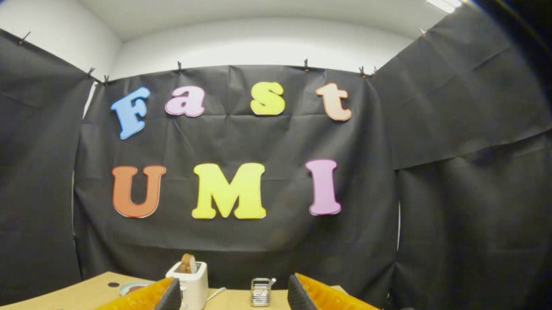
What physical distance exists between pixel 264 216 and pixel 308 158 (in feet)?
1.327

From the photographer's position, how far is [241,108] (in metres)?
1.261

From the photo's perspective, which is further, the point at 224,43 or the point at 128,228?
the point at 224,43

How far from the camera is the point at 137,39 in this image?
2.252m

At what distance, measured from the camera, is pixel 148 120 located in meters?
1.190

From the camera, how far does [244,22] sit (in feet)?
7.410

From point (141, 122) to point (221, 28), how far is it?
183.3cm

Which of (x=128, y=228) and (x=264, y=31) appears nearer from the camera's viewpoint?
(x=128, y=228)

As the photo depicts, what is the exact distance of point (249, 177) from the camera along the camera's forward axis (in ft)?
3.521

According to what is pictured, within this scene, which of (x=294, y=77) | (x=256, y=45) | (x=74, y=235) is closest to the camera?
(x=74, y=235)

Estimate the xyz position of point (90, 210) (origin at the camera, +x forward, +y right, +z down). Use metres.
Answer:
(0.882, -1.005, 0.312)

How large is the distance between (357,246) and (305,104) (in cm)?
94.1

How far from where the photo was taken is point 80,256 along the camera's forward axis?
77.3cm

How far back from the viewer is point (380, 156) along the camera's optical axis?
118.0 cm

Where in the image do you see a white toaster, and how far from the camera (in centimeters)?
(188, 286), 54.0 centimeters

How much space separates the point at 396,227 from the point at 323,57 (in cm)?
171.9

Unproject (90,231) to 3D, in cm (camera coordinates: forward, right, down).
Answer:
(85.1, -101.0, 44.5)

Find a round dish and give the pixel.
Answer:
(130,287)

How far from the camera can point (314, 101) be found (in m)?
1.326
